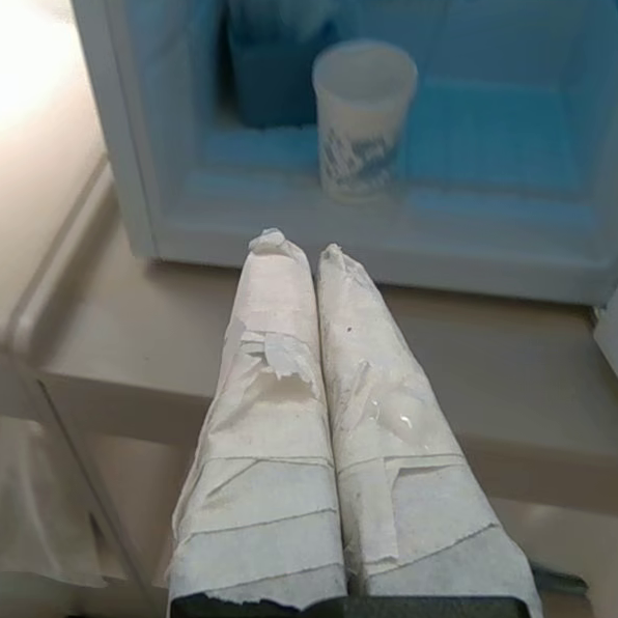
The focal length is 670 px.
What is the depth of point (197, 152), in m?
0.553
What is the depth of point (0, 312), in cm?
49.9
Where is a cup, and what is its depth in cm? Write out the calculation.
Position in the image: (364, 116)
Opposite edges: (362, 39), (374, 194)
Apparent size = sqrt((374 - 362)^2 + (194 - 39)^2) = 155 px
True size ≈ 11.0 cm
Distance from the camera = focal length * true size / apparent size = 670 * 11.0 / 155 = 47.5 cm
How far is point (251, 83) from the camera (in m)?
0.543
